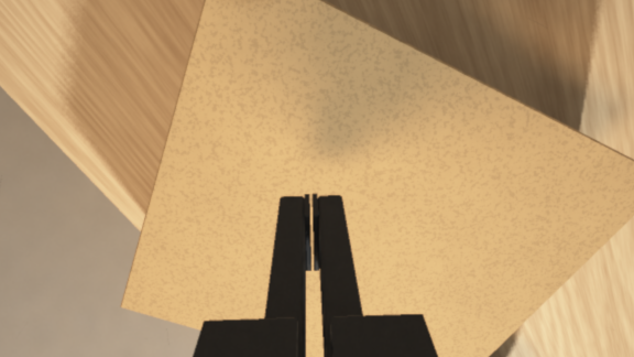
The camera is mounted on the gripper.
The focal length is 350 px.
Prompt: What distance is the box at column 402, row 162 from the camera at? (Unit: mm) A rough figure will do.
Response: 172

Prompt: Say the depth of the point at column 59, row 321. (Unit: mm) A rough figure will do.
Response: 526

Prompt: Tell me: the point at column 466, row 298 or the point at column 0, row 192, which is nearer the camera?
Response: point at column 466, row 298

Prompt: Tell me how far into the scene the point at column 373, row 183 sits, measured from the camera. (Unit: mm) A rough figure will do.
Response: 177

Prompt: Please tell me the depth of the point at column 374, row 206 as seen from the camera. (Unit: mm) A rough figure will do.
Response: 183

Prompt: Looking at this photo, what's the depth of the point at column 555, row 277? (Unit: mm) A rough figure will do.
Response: 207

